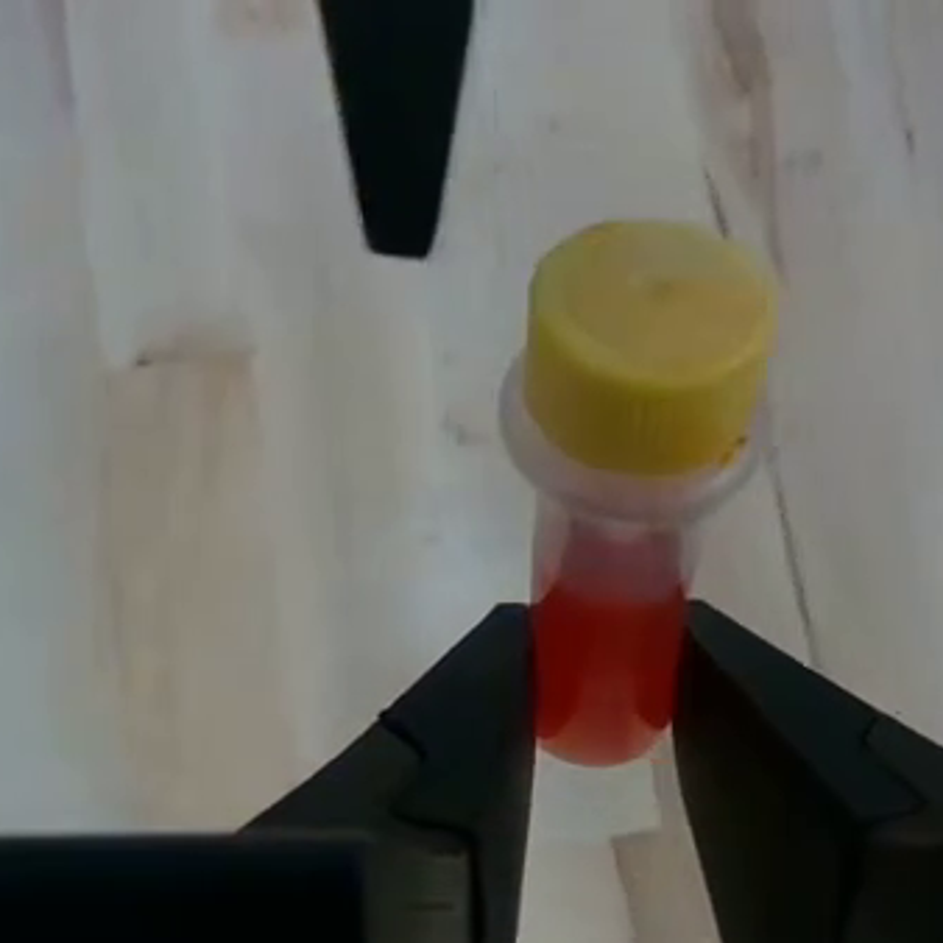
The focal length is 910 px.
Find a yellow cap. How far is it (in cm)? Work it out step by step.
Location: (654, 294)
Edges: (650, 221), (650, 472)
Size in pixels = 472 - 221 = 251 px
Actual size ~ 1.7 cm
Depth = focal length * actual size / size in pixels = 910 * 1.7 / 251 = 6.2 cm
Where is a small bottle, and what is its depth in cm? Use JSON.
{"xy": [634, 380], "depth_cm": 5.5}
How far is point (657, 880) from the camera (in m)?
0.222
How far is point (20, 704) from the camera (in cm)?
23.8
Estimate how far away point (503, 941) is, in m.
0.078
